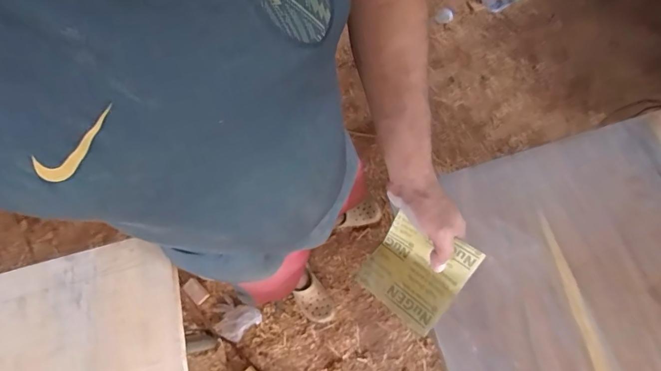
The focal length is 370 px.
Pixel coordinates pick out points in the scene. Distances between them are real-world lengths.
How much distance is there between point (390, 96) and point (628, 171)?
501 mm

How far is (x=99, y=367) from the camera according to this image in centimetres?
56.2

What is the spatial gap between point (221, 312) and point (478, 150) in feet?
3.770

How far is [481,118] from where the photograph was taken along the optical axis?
1.531 m

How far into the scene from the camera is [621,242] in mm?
609

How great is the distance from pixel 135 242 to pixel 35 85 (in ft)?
1.637

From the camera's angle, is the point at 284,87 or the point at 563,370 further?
the point at 563,370

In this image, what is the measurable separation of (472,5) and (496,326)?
156.3 centimetres

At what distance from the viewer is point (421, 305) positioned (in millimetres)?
465

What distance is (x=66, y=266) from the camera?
620mm

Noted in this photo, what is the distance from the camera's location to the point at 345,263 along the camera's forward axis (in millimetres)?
1410

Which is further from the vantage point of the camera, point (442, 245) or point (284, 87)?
point (442, 245)

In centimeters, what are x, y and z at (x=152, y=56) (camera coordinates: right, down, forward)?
(-9.5, -6.9, 20.1)

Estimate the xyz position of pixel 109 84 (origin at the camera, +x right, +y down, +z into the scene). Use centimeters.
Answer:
(-11.5, -5.3, 19.5)

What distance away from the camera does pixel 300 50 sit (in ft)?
0.821

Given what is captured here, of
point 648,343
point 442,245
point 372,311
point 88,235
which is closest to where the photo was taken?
point 442,245

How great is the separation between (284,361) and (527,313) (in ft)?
3.159

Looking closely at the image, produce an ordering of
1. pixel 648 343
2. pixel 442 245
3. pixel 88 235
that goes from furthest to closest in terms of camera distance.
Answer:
pixel 88 235 → pixel 648 343 → pixel 442 245

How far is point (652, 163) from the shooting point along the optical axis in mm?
639

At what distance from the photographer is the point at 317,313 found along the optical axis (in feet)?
4.377

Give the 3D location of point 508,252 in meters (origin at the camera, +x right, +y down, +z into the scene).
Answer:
(0.303, 0.113, 0.636)

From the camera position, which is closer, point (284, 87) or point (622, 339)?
point (284, 87)

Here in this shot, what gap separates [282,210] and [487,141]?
51.56 inches
